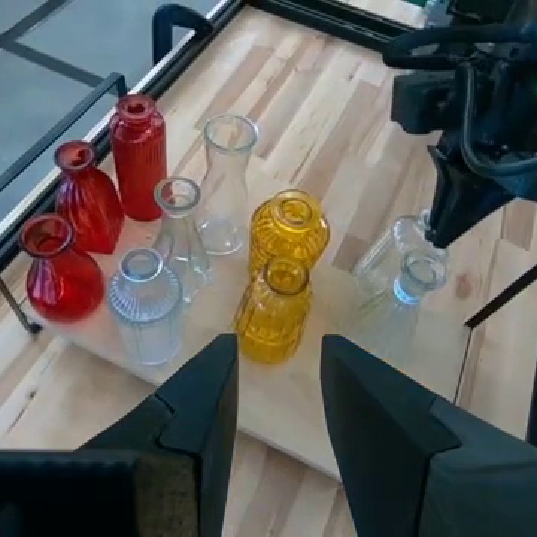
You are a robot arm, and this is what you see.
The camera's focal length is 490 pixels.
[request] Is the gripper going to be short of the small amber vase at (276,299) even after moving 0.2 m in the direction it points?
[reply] yes
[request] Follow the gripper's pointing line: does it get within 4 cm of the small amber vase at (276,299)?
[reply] no
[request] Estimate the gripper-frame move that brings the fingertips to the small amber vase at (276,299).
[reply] right 0.016 m, down 0.092 m and forward 0.249 m
